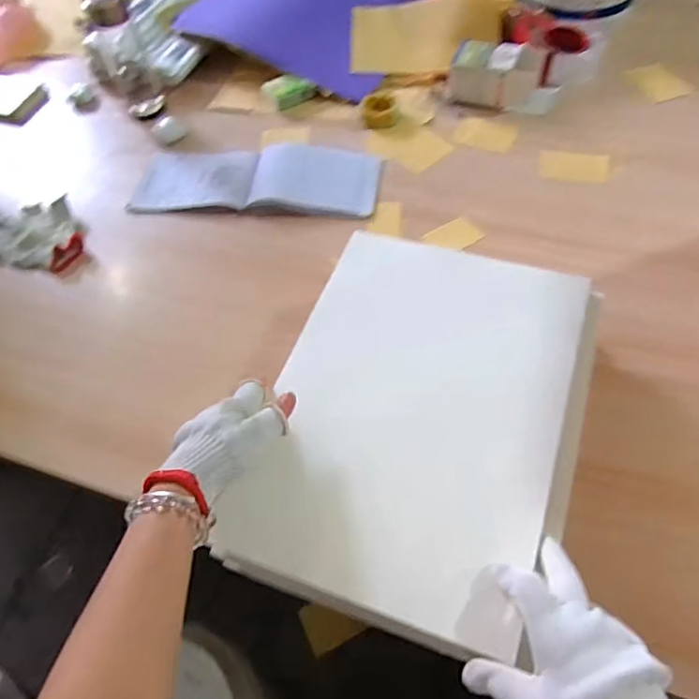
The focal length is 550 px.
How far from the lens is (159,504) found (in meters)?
0.386

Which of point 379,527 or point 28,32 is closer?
point 379,527

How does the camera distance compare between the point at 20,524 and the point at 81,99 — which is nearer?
the point at 81,99

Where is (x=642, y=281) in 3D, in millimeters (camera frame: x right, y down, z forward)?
(373, -86, 705)

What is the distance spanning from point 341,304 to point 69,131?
2.403 feet

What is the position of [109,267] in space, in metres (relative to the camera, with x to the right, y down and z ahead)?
(-0.347, -0.118, 0.800)

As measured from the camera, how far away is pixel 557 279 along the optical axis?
55.8 centimetres

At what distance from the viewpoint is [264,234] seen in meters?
0.794

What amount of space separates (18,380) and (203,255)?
286 millimetres

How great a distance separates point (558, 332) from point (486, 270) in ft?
0.331

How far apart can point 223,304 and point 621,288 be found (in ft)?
1.690

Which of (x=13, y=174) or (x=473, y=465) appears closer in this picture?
(x=473, y=465)

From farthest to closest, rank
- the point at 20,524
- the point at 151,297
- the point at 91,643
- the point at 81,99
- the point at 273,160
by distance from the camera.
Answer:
1. the point at 20,524
2. the point at 81,99
3. the point at 273,160
4. the point at 151,297
5. the point at 91,643

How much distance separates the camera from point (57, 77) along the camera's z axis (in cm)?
110.9

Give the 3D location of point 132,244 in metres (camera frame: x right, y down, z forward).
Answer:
(-0.319, -0.155, 0.815)

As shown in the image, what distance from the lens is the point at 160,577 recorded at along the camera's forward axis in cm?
36.0

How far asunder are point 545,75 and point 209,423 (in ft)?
2.695

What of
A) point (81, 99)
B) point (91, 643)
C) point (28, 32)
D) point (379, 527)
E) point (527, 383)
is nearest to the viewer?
point (91, 643)

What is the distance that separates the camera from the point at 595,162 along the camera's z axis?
0.822 meters

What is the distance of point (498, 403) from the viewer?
1.757 feet

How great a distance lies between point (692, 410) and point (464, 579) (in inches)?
14.24

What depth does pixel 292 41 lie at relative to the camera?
1.034 meters

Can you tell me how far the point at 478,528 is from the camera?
46.4cm
